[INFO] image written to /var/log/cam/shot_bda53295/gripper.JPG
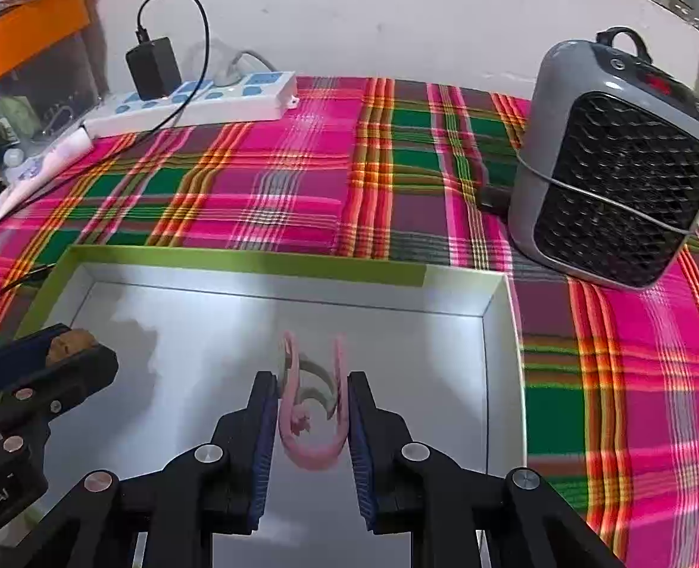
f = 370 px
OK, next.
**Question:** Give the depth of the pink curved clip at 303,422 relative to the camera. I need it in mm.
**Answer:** Roughly 114 mm.

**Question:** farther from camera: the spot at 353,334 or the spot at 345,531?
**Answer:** the spot at 353,334

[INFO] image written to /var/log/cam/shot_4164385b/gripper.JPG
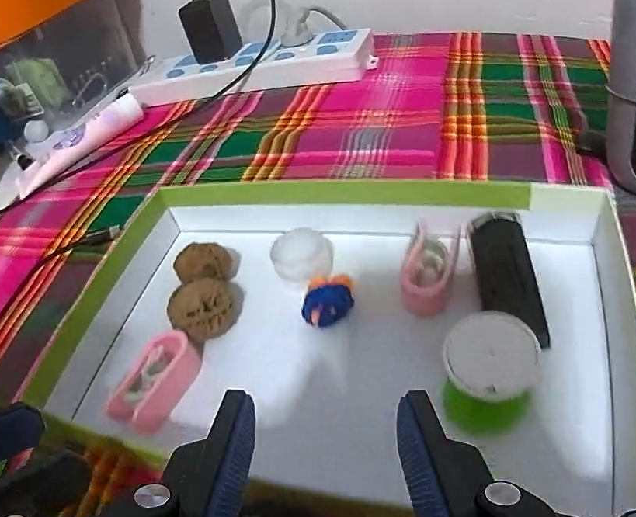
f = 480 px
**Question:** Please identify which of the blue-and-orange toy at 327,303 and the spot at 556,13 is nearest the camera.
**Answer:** It looks like the blue-and-orange toy at 327,303 is nearer.

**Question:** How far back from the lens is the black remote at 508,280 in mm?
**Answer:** About 181 mm from the camera.

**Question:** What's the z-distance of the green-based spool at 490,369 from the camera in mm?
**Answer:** It's roughly 145 mm from the lens.

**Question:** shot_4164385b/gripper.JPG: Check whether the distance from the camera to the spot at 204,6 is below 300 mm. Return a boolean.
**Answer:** false

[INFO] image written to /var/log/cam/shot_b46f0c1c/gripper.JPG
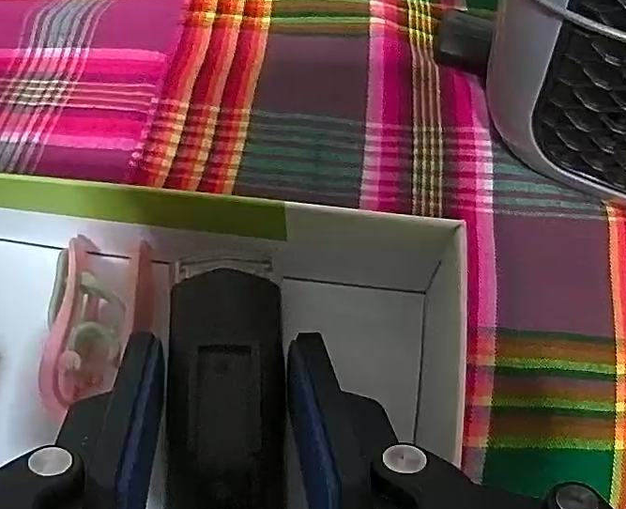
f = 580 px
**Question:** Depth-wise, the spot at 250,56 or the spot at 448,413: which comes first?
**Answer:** The spot at 448,413 is nearer.

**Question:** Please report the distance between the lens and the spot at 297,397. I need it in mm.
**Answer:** Maybe 108 mm.

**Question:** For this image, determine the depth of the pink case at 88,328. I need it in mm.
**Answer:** Close to 125 mm.

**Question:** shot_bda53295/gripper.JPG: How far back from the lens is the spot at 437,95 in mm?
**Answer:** 355 mm from the camera.

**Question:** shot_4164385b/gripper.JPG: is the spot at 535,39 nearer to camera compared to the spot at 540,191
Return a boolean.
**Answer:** false

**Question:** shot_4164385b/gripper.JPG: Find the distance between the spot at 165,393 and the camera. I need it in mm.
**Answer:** 192 mm.

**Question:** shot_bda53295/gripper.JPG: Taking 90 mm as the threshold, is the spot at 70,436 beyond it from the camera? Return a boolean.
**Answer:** true

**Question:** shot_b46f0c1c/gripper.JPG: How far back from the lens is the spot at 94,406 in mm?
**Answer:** About 94 mm.

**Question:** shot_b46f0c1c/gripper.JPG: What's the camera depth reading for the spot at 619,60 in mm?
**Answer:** 113 mm or so.

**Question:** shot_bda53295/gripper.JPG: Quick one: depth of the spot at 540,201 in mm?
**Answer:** Looks like 168 mm.

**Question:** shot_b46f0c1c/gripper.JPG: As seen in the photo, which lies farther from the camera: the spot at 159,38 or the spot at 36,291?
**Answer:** The spot at 159,38 is deeper.

